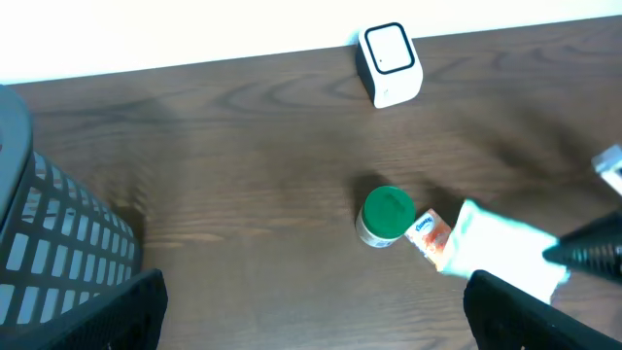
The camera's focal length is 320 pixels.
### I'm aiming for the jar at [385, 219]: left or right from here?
right

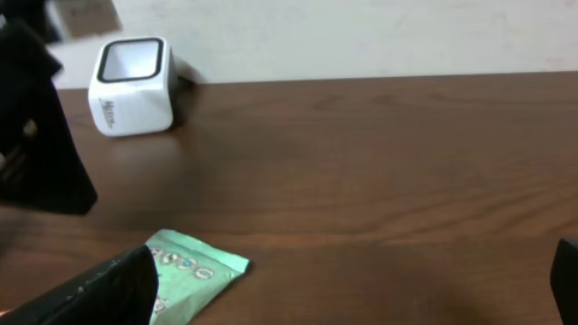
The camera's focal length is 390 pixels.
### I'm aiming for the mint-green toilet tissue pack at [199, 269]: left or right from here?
left

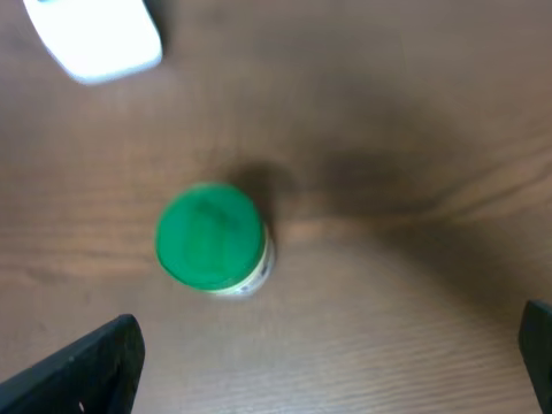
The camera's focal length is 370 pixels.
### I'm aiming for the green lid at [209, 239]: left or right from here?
left

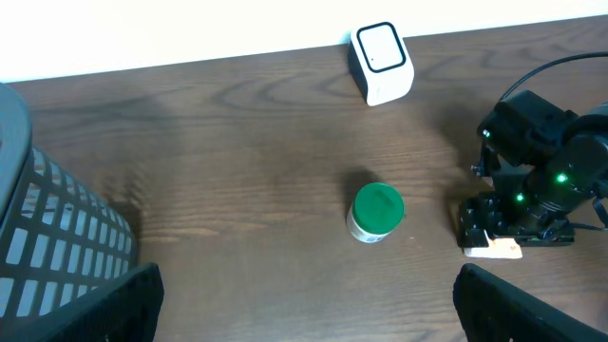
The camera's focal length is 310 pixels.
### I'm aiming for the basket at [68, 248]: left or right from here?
left

